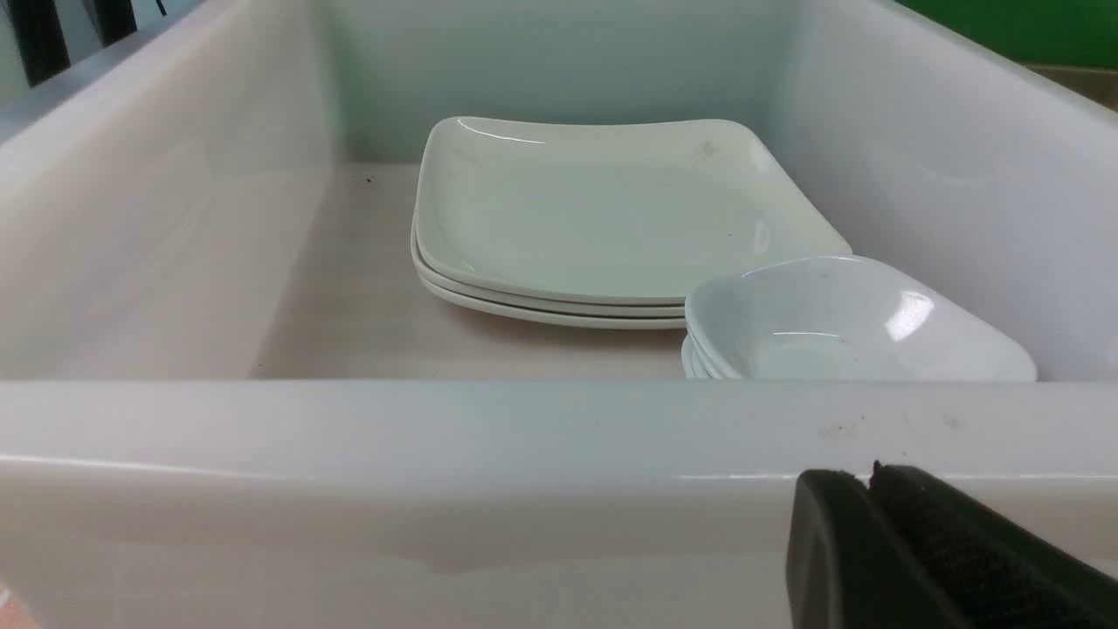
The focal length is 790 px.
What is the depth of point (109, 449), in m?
0.124
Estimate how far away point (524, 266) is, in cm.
44.5
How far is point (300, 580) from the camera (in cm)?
13.6
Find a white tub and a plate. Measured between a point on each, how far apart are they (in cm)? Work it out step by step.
White tub: at (227, 501), depth ~ 12.3 cm
Plate: at (588, 215), depth ~ 50.1 cm
Gap in the image plane ~ 11.9 cm
Depth gap = 50.1 - 12.3 = 37.8 cm
Total distance = sqrt(gap in the image plane**2 + depth gap**2) = sqrt(11.9**2 + 37.8**2) = 39.6 cm
